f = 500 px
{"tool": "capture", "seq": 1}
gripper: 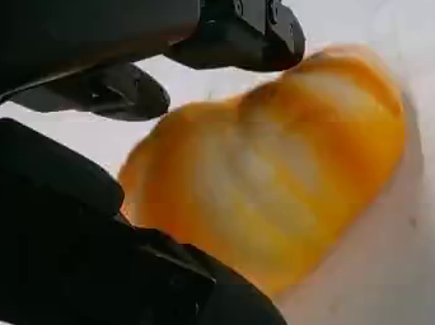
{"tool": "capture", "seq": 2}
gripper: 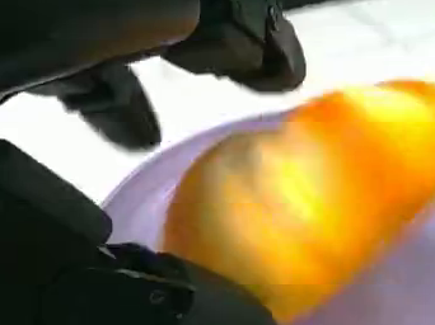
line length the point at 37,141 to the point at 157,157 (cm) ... 13.0
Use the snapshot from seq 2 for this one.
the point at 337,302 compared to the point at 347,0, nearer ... point at 337,302
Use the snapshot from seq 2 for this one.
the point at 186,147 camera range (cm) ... 27.2
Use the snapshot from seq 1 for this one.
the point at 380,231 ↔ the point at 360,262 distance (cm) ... 1.2
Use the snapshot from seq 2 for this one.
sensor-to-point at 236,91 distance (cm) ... 37.1
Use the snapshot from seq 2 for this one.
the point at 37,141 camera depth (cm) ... 34.9
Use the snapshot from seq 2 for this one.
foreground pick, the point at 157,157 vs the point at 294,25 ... point at 157,157
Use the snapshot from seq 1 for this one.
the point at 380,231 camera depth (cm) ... 15.9
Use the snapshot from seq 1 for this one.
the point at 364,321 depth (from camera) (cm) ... 14.3
